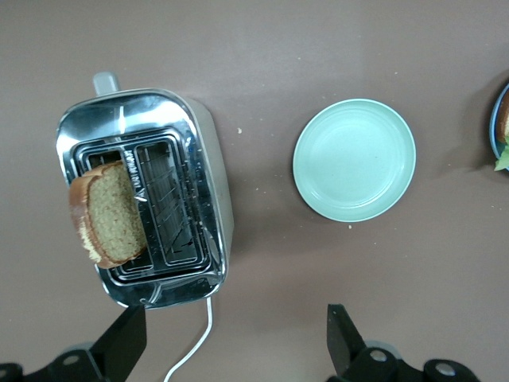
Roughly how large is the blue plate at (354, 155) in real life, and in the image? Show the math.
Real size: about 19.9 cm
Edge pixels: (309, 205), (399, 115)
Size in pixels = sqrt((399 - 309)^2 + (205 - 115)^2) = 127 px
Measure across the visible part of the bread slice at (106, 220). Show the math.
Real size: about 10.1 cm
Edge pixels: (92, 169), (119, 264)
Size in pixels = sqrt((119 - 92)^2 + (264 - 169)^2) = 99 px
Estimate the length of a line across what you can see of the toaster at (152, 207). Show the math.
Real size: about 24.4 cm
Edge pixels: (123, 90), (176, 303)
Size in pixels = sqrt((176 - 123)^2 + (303 - 90)^2) = 219 px
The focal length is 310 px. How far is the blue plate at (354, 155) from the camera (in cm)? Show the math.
Depth = focal length * real size / size in pixels = 310 * 19.9 / 127 = 48.6 cm
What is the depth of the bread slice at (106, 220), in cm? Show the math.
Depth = focal length * real size / size in pixels = 310 * 10.1 / 99 = 31.6 cm
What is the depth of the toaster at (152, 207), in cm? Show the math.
Depth = focal length * real size / size in pixels = 310 * 24.4 / 219 = 34.5 cm
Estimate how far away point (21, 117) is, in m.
0.48
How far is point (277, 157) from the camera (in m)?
0.51
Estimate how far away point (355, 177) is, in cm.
51.8
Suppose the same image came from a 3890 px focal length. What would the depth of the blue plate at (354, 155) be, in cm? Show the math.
Depth = focal length * real size / size in pixels = 3890 * 19.9 / 127 = 609.5 cm
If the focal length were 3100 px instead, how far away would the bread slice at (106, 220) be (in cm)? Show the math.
Depth = focal length * real size / size in pixels = 3100 * 10.1 / 99 = 316.3 cm
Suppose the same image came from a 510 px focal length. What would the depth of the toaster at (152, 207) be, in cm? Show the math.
Depth = focal length * real size / size in pixels = 510 * 24.4 / 219 = 56.8 cm
